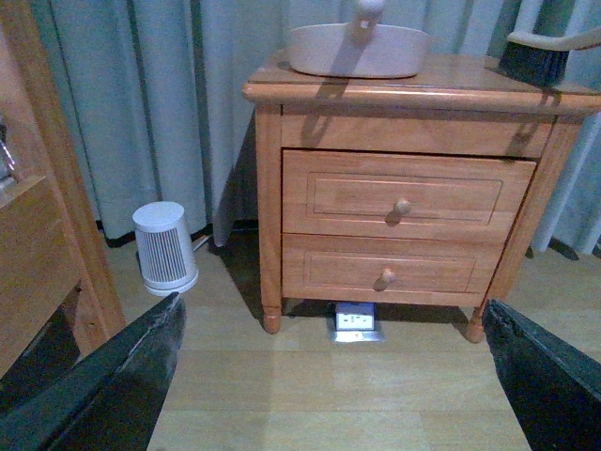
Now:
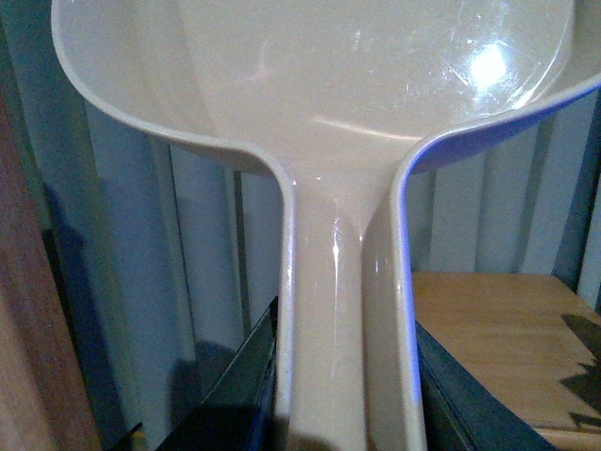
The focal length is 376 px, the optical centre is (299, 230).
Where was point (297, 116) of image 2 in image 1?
out of view
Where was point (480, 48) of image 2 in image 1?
out of view
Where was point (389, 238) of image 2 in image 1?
moved
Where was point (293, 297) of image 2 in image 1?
moved
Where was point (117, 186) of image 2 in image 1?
out of view
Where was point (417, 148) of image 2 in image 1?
moved
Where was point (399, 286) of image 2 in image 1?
moved
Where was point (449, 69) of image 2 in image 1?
out of view
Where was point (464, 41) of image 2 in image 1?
out of view
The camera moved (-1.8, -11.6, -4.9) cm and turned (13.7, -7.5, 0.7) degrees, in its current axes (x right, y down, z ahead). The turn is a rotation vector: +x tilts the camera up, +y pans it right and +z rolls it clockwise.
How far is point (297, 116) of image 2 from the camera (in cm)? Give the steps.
In image 1: out of view, so can't triangulate
Depth by eye: about 16.8 cm
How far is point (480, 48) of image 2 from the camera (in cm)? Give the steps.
In image 1: out of view, so can't triangulate
Depth by eye: about 16.0 cm
